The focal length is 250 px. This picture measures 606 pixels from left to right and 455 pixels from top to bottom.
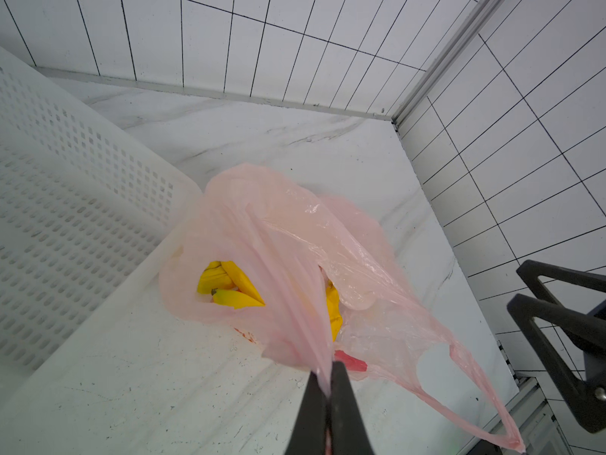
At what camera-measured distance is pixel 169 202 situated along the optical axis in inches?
13.14

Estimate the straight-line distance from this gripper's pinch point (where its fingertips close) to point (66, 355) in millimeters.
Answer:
236

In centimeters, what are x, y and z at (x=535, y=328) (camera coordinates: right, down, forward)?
(16.4, 6.7, 16.8)

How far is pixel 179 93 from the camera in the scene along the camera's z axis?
490 mm

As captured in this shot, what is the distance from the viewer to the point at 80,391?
282 millimetres

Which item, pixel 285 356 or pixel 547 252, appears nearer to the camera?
pixel 285 356

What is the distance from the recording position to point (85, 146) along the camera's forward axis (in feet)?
1.101

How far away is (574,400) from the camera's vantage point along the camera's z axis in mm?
151

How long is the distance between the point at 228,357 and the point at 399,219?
1.426 feet

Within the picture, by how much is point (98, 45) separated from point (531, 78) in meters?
0.799

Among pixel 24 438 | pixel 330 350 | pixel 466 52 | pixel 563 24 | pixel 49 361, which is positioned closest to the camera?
pixel 330 350

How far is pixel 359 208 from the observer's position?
0.540 metres

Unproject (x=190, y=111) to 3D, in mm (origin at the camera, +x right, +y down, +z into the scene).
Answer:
(-204, -199, 483)

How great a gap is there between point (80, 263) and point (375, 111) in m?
0.720

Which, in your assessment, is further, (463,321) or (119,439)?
(463,321)

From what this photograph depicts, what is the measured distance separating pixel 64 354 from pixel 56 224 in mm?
193

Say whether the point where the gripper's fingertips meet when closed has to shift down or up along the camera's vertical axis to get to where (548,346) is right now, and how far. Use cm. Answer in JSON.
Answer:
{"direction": "down", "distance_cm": 2.6}

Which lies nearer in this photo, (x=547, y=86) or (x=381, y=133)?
(x=547, y=86)

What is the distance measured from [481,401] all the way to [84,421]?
0.605m

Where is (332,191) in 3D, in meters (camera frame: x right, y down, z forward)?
(0.066, -0.071, 0.535)

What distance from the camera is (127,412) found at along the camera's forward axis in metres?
0.287

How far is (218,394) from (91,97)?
1.499 ft

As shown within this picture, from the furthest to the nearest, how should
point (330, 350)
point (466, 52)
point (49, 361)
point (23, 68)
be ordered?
point (466, 52), point (23, 68), point (49, 361), point (330, 350)

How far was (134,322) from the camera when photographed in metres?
0.322

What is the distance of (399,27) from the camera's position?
0.531 metres

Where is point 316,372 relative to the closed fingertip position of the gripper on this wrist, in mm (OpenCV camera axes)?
(-2, -6, -11)

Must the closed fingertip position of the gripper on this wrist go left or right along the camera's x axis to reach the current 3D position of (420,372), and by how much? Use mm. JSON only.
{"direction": "right", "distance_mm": 203}
